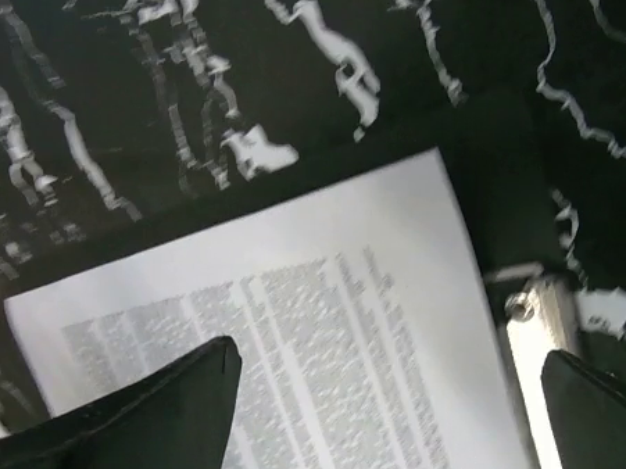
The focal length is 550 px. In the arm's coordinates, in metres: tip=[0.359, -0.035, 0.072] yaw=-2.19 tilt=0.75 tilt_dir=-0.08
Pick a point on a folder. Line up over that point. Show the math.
Folder: at (497, 239)
Where the gripper would land: (458, 306)
Error right in the picture ≈ 0.014 m
Error up in the picture ≈ 0.026 m
Picture right, in the arm's axes = (cos(yaw), sin(yaw)) = (cos(-2.19), sin(-2.19)) = (-0.580, -0.814)
Picture up, in the arm's axes = (-sin(yaw), cos(yaw)) = (0.814, -0.580)
Move = error right × picture right + error up × picture up = 0.014 × (-0.580, -0.814) + 0.026 × (0.814, -0.580) = (0.013, -0.026) m
New position = tip + move = (0.359, -0.035) + (0.013, -0.026) = (0.372, -0.061) m
Distance to move = √(0.013² + (-0.026)²) = 0.029 m
Already lined up (within 0.02 m)? 0.029 ≥ 0.02, so no
